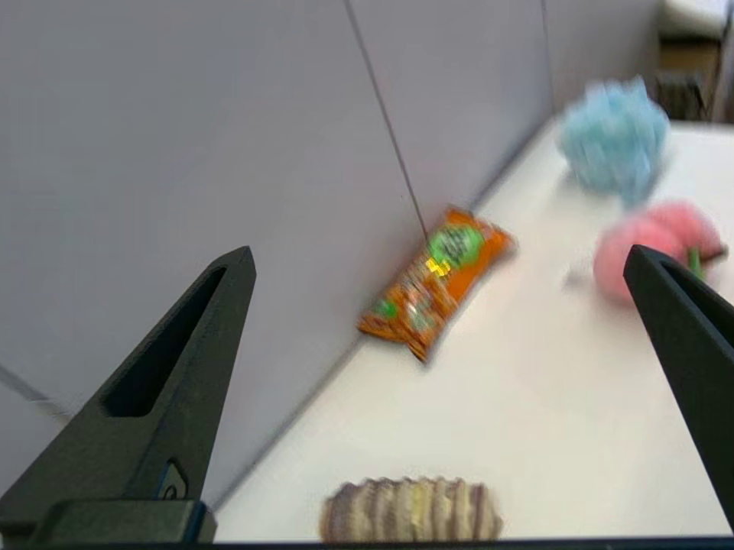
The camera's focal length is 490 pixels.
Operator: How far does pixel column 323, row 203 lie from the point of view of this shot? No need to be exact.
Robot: 52 cm
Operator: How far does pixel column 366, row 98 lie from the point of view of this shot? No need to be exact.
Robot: 52 cm
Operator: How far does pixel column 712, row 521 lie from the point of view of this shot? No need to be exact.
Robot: 35 cm
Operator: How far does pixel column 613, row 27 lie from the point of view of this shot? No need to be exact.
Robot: 94 cm
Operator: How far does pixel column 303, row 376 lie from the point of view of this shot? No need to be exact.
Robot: 57 cm
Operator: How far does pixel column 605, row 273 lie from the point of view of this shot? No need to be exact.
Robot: 50 cm
